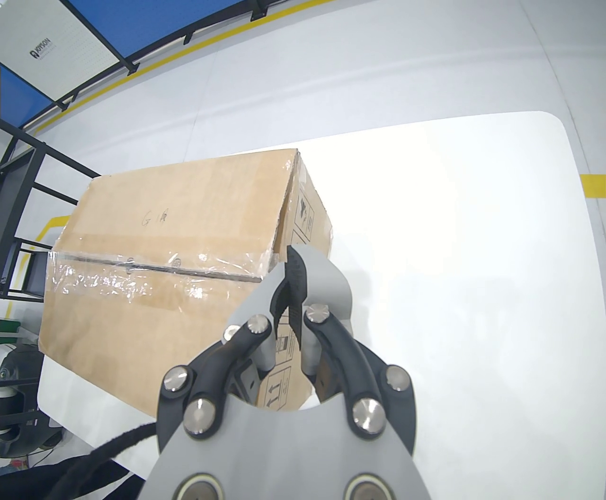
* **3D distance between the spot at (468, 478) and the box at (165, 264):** 37.3 cm
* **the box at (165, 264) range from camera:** 19.8 cm
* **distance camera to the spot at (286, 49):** 149.3 cm
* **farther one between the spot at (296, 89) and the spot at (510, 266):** the spot at (296, 89)
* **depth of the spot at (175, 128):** 163.1 cm
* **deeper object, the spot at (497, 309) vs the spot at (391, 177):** the spot at (391, 177)
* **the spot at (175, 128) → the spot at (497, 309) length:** 202.4 cm
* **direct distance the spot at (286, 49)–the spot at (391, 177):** 177.4 cm
